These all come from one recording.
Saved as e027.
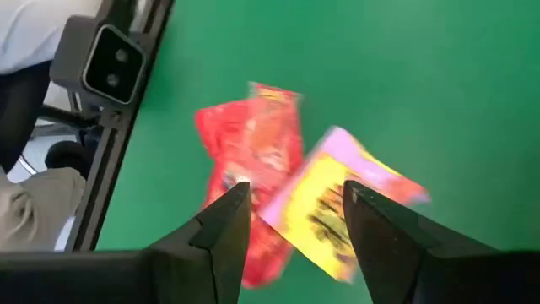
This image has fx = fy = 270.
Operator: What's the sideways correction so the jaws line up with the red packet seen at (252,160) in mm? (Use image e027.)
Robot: left: 22
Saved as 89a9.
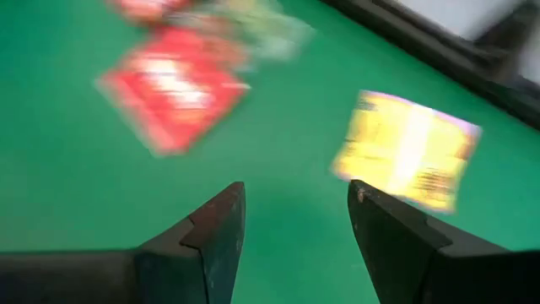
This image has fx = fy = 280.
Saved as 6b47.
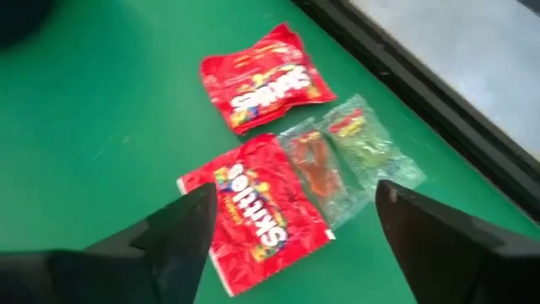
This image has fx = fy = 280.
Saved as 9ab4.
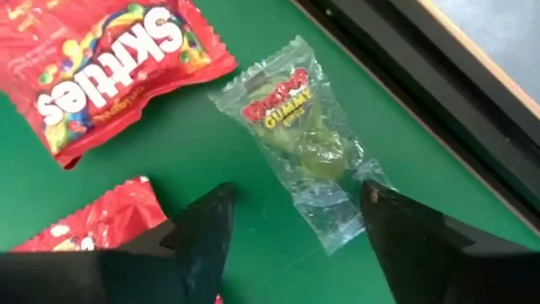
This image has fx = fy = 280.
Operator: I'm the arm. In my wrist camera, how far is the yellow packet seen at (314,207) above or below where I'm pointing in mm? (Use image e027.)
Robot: down: 43
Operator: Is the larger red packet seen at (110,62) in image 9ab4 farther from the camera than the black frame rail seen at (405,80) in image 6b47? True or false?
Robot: False
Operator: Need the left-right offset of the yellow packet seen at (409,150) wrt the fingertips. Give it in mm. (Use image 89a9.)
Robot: right: 94
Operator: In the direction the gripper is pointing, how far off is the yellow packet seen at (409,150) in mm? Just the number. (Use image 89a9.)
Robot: 95
